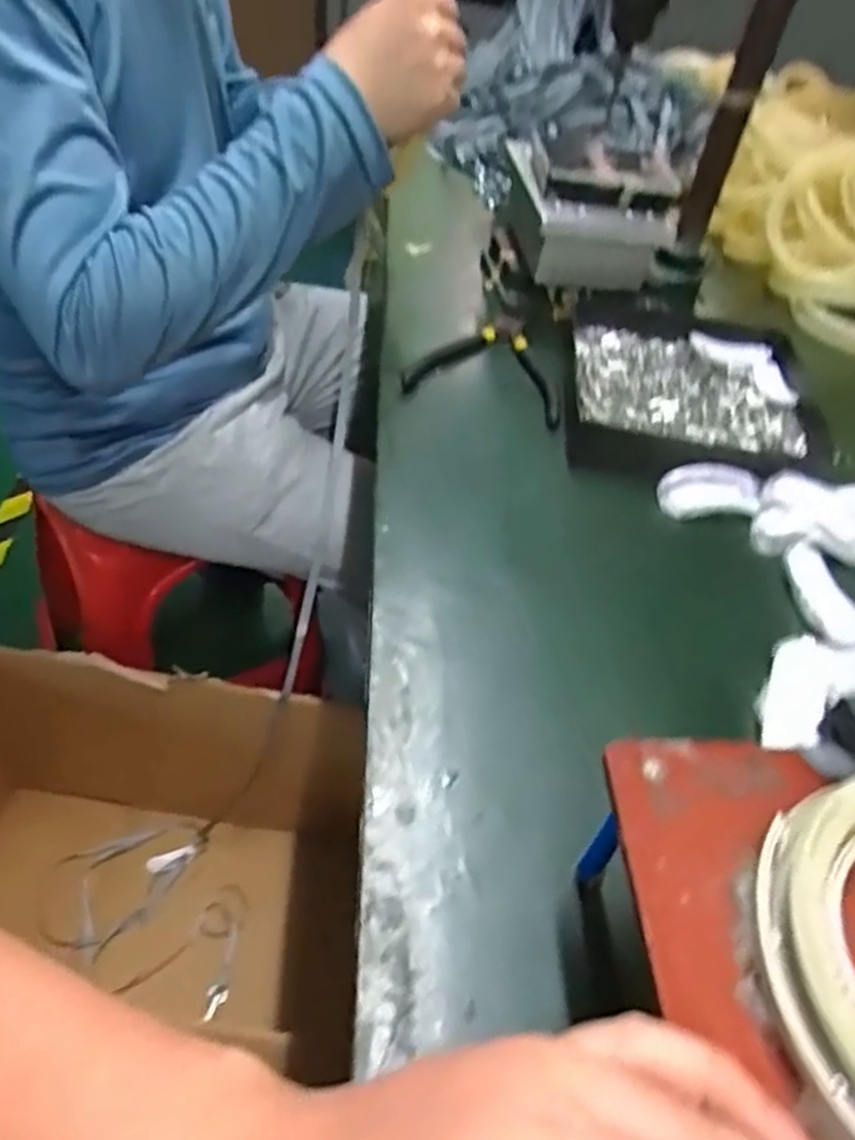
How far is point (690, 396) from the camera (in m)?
0.578
